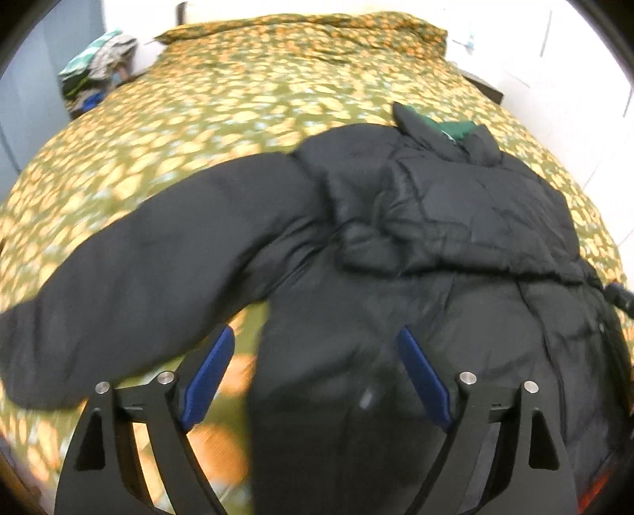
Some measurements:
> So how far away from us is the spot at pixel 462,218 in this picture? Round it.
20 centimeters.
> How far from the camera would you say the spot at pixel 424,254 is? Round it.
19 centimeters.
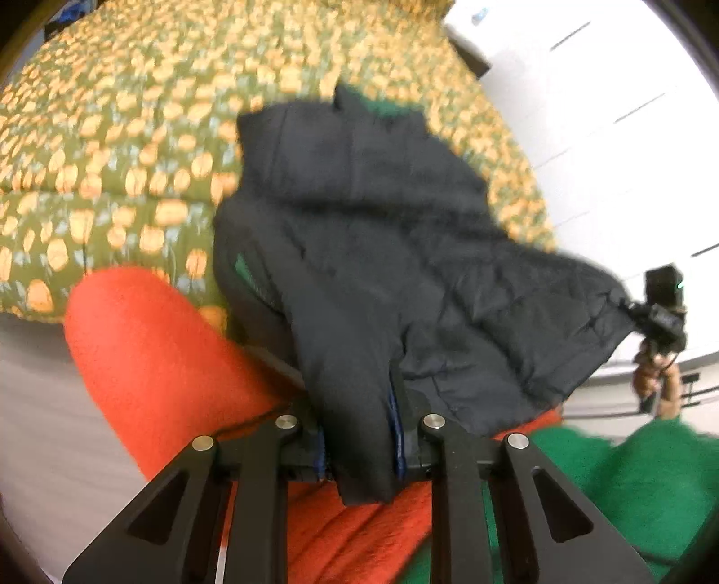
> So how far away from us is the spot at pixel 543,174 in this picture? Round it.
124 centimeters.
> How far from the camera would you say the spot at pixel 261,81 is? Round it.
38 centimeters.
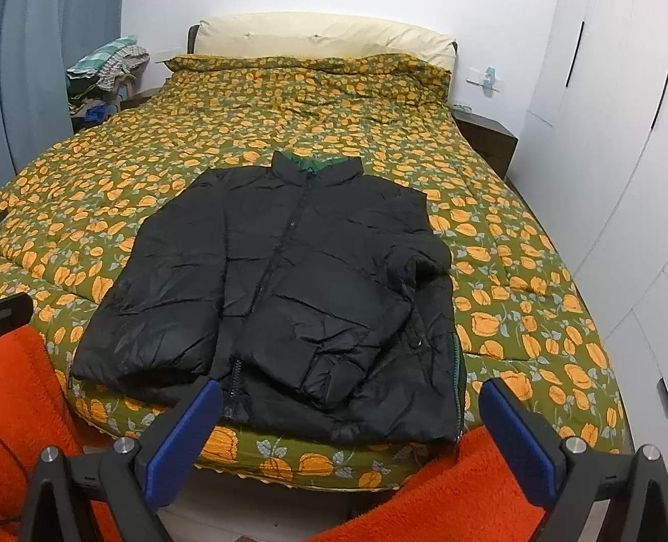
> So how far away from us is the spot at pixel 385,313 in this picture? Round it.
35 centimeters.
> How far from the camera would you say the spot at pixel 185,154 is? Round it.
80 centimeters.
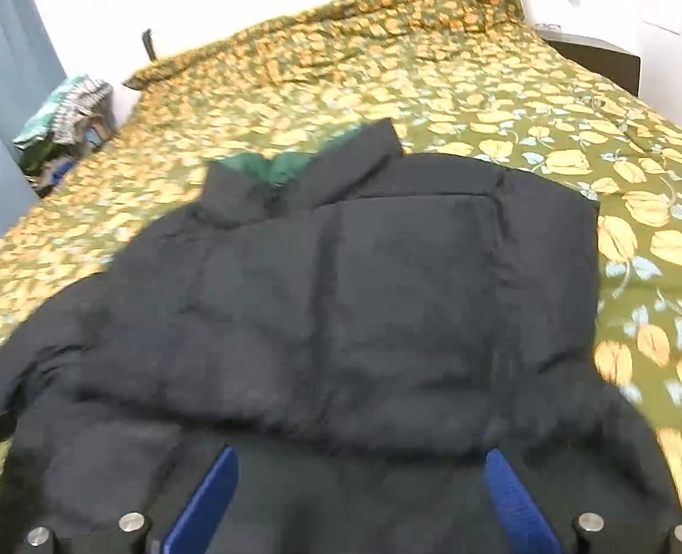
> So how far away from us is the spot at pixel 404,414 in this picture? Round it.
16 centimeters.
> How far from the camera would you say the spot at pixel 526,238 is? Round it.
22 centimeters.
